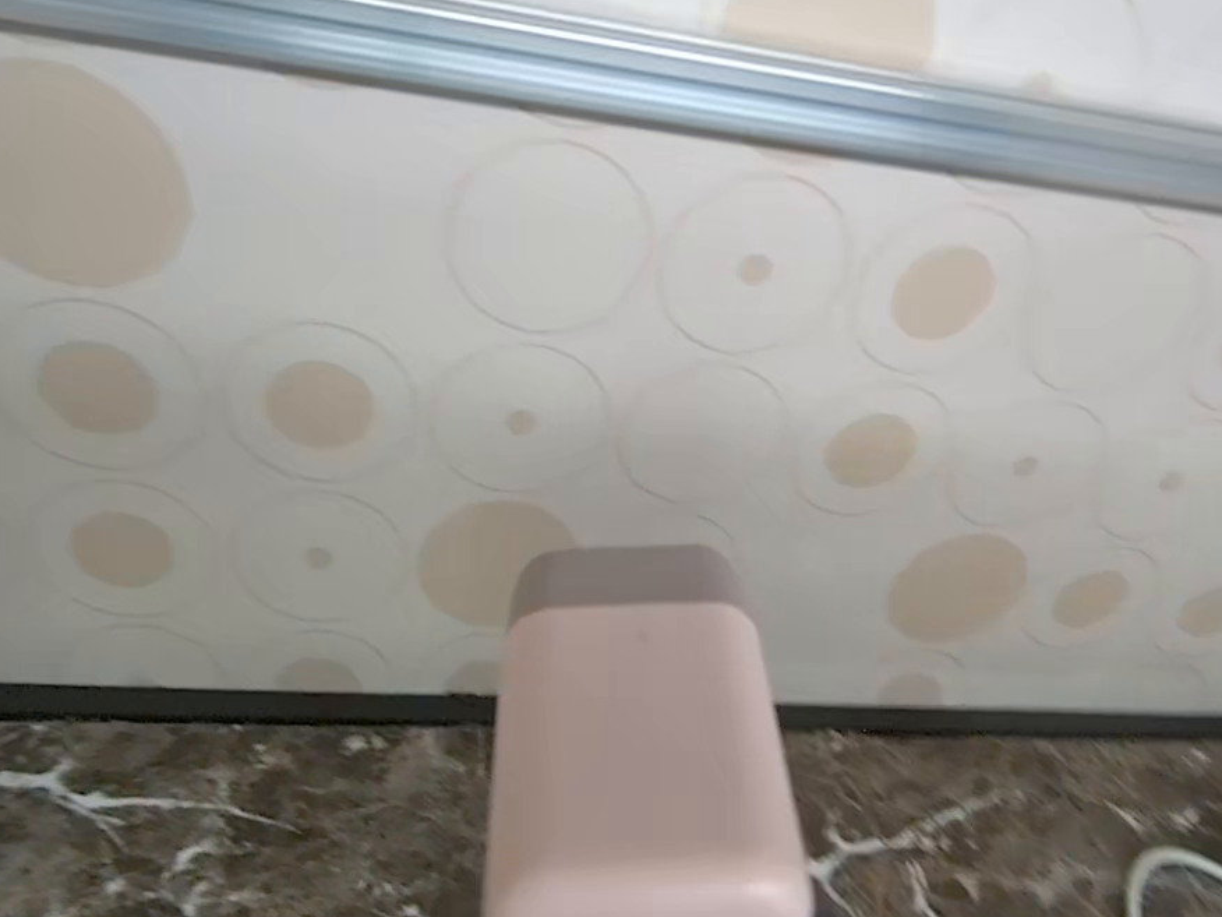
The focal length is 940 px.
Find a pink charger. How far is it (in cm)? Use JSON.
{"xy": [647, 877], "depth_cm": 6.9}
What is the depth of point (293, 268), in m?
0.470
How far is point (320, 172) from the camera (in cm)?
44.1
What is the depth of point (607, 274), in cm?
49.5
